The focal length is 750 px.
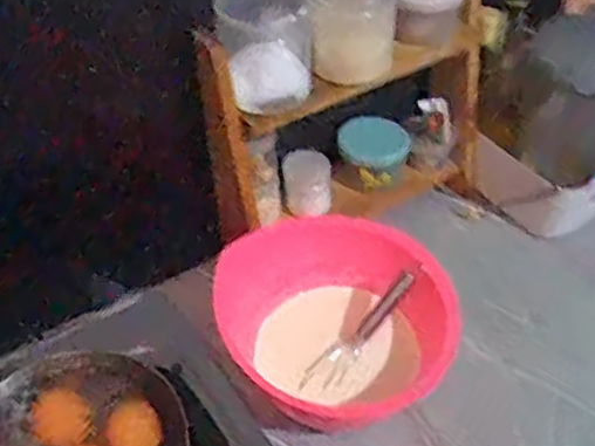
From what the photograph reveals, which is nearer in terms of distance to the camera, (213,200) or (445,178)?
(213,200)

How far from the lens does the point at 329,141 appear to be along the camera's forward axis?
89.0 centimetres

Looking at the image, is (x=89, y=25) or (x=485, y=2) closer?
(x=89, y=25)

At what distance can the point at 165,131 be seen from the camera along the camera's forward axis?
2.537 feet

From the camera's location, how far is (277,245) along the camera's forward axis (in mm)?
825

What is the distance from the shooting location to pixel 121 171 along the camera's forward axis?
0.784 m

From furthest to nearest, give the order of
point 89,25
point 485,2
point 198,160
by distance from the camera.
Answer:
point 485,2
point 198,160
point 89,25

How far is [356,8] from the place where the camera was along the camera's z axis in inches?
29.14

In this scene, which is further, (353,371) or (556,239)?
(556,239)

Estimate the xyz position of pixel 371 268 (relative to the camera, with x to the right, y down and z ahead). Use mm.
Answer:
(80, 49, 808)

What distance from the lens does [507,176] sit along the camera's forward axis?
36.37 inches

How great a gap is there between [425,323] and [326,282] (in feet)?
0.399

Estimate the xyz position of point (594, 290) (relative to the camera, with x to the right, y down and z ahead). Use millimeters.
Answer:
(373, 85, 942)

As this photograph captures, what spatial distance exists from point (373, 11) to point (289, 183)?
22.4cm

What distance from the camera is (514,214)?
0.946 m

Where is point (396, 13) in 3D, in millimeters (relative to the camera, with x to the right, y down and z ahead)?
(103, -218, 768)

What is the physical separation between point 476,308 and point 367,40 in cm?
35.2

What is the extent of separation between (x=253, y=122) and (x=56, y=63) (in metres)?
0.200

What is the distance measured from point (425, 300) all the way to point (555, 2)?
0.372m

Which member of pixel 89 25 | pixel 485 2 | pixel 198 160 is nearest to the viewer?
pixel 89 25

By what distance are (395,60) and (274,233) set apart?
23.0 centimetres

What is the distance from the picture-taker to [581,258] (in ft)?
3.066

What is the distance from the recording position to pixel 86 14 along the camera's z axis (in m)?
0.708
